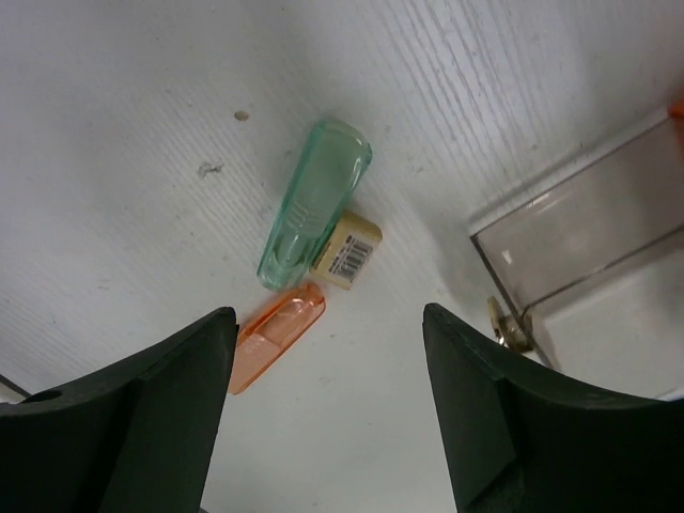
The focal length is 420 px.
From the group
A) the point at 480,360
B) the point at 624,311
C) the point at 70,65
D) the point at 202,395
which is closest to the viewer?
the point at 480,360

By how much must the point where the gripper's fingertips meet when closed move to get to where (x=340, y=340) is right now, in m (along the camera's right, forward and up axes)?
(0.003, 0.088, -0.026)

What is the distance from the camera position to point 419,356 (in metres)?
0.25

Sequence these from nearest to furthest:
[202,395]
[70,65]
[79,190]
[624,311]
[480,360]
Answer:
[480,360]
[202,395]
[70,65]
[79,190]
[624,311]

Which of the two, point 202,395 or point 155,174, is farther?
point 155,174

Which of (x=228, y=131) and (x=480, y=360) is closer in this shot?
(x=480, y=360)

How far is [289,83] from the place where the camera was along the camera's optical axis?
167mm

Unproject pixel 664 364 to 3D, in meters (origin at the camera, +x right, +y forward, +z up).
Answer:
(0.197, 0.257, -0.065)

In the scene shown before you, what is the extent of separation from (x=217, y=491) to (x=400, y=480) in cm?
13.5

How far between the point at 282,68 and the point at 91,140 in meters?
0.09

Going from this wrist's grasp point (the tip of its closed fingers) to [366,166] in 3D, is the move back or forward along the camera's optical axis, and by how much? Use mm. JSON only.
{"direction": "forward", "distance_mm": 26}

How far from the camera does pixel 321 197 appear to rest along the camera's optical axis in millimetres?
179

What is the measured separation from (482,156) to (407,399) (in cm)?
15.5

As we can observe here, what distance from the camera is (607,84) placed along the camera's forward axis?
0.17m

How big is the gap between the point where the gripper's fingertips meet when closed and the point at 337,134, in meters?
0.07

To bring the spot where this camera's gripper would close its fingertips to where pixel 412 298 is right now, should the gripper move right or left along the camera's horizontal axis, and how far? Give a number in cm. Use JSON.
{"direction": "right", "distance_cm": 4.1}

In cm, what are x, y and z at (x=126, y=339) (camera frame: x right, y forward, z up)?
(-12.0, 23.1, -4.4)

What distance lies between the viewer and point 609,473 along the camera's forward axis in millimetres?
50

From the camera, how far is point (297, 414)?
0.875 ft

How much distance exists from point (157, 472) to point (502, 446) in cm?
6.8

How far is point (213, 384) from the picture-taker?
0.12 m

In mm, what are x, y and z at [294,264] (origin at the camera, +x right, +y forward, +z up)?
(-23, 197, -2)

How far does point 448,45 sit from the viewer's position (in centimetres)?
16.2

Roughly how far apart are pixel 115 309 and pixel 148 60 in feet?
0.42

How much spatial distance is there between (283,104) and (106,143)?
0.08 m

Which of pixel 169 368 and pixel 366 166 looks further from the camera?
pixel 366 166

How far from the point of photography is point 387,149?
0.18 m
